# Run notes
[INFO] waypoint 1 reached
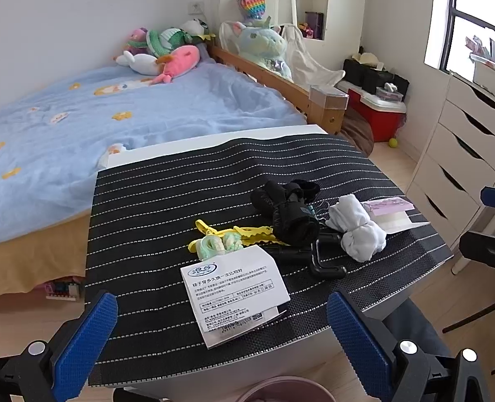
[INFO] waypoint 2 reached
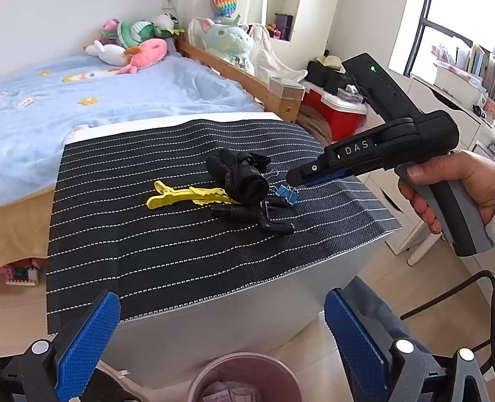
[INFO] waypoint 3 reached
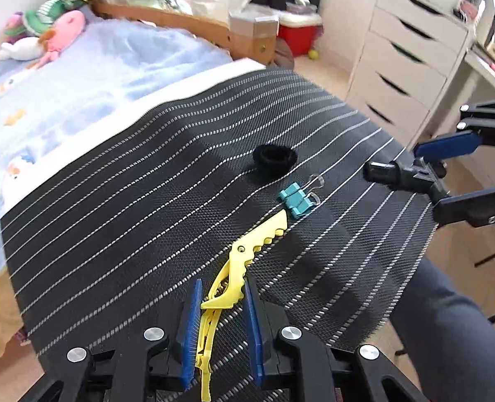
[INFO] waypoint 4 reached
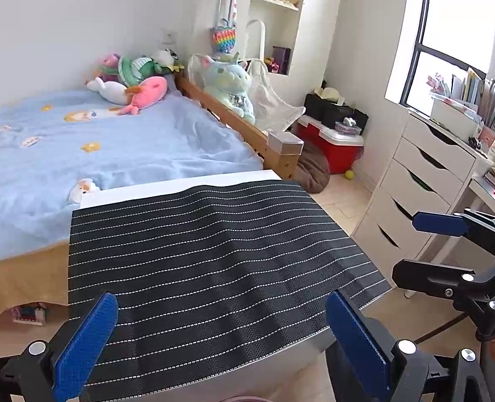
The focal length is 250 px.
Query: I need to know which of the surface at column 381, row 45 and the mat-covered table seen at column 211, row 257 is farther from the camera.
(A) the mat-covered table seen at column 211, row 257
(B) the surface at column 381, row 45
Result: B
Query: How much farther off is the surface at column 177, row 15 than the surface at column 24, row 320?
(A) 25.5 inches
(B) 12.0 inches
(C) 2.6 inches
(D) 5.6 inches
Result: A
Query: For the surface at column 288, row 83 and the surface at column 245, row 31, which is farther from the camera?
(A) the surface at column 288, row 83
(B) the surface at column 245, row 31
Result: A
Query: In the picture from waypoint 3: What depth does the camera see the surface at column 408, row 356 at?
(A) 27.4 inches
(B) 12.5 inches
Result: B
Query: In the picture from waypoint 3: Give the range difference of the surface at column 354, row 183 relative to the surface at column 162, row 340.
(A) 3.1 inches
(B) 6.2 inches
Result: B
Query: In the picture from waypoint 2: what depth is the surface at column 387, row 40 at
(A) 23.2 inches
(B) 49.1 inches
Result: B
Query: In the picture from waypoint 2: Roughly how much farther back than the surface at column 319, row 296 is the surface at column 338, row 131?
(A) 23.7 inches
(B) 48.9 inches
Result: B
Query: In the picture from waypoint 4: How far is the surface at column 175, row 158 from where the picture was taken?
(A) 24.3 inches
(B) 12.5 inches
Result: A
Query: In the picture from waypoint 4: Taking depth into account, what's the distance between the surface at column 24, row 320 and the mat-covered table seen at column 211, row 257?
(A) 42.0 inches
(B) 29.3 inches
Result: B
